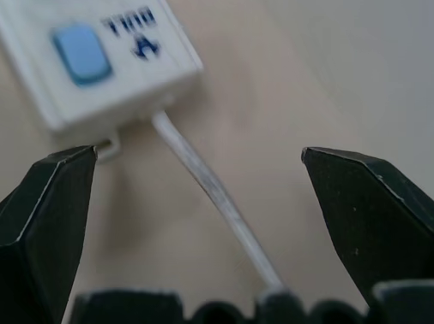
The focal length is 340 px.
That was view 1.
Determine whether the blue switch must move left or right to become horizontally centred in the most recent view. Right
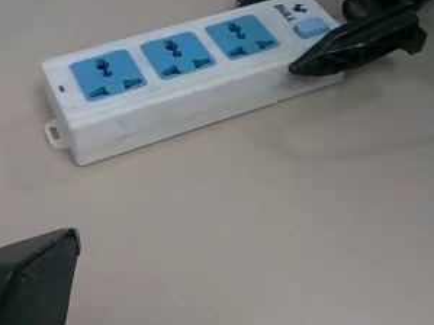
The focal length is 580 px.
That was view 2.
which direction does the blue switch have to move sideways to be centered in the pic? Left
